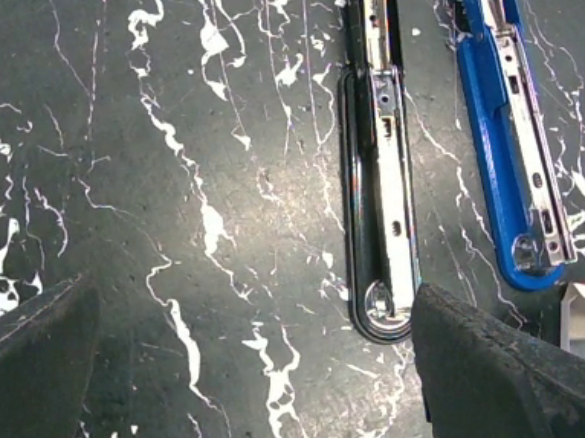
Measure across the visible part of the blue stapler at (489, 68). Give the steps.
Physical size: about 3.6 cm
Opposite edges: (461, 75), (525, 60)
Apparent size = sqrt((525 - 461)^2 + (75 - 60)^2) = 66 px
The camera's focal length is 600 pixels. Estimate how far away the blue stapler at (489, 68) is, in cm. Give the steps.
Depth = focal length * physical size / apparent size = 600 * 3.6 / 66 = 32.7 cm
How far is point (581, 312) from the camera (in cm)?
34.8
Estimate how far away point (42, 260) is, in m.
0.333
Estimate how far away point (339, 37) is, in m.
0.356
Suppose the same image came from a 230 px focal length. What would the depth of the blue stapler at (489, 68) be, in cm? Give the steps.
Depth = focal length * physical size / apparent size = 230 * 3.6 / 66 = 12.5 cm
